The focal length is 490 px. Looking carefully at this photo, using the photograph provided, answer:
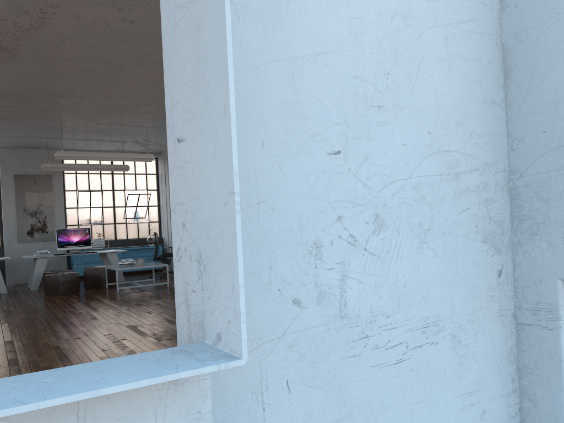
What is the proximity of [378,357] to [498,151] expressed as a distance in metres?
0.93

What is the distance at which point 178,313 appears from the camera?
3.85ft

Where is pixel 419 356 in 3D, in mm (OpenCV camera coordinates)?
(455, 434, 1611)

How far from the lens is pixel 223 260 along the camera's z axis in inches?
36.9

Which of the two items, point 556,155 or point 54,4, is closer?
point 556,155

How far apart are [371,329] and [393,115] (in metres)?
0.68

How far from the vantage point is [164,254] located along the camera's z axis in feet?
37.4

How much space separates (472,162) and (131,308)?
6280 millimetres

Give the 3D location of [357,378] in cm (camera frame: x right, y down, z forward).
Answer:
(23, 46, 147)

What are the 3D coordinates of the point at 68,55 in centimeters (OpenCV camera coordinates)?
(-255, -203, 583)

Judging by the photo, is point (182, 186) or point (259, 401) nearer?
point (182, 186)

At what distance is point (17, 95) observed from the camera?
24.1ft

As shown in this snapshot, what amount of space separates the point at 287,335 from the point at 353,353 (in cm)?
25

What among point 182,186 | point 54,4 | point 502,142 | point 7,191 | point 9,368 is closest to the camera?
point 182,186

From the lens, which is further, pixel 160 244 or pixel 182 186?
pixel 160 244

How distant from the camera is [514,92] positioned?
6.06ft

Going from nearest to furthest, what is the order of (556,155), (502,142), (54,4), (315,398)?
(315,398), (556,155), (502,142), (54,4)

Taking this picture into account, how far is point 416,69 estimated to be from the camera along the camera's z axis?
1.63 meters

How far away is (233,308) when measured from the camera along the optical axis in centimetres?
91

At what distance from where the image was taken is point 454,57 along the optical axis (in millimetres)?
1734

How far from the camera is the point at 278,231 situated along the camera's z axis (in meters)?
1.34

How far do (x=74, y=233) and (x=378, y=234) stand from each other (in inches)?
417

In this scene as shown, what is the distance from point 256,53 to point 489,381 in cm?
142
